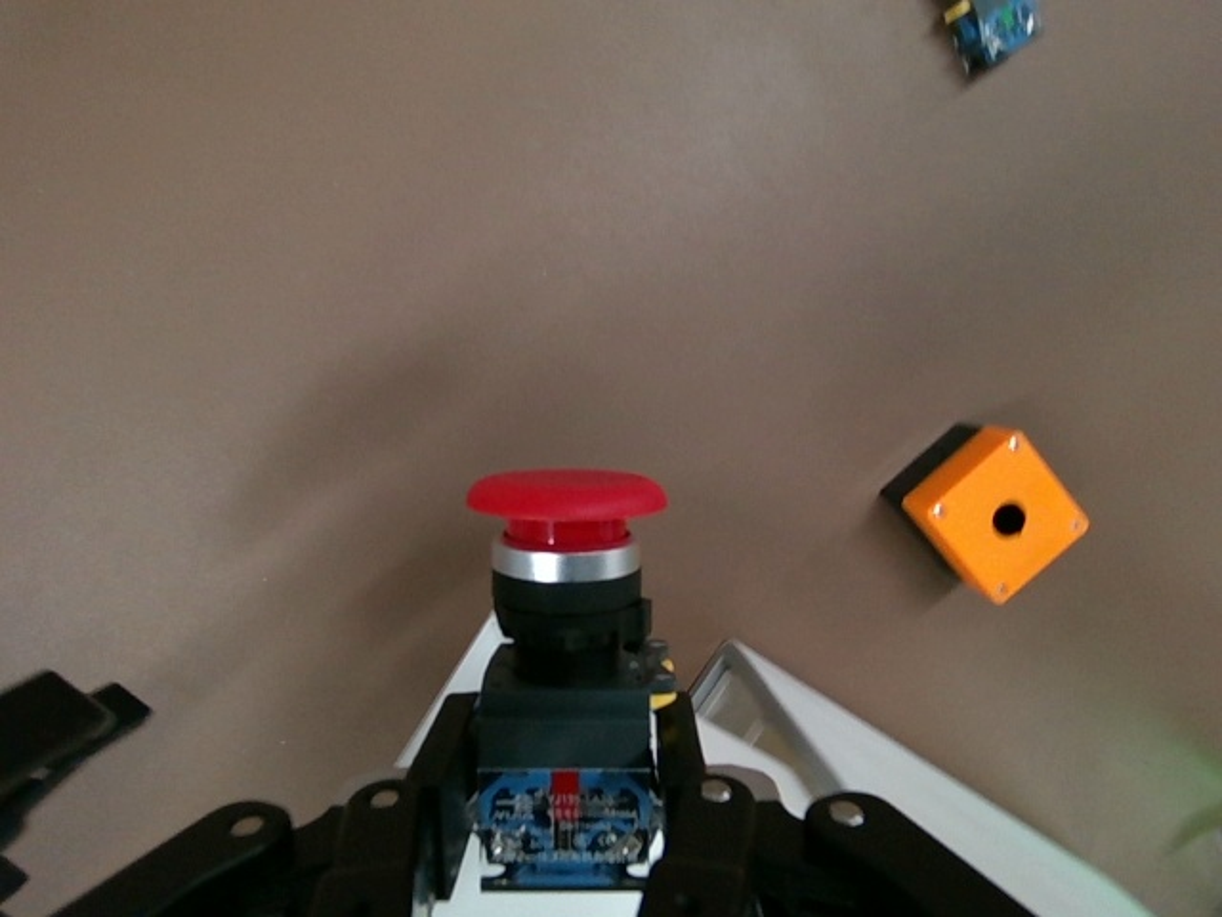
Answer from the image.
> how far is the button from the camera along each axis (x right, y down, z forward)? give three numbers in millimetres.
[-9, 17, 134]
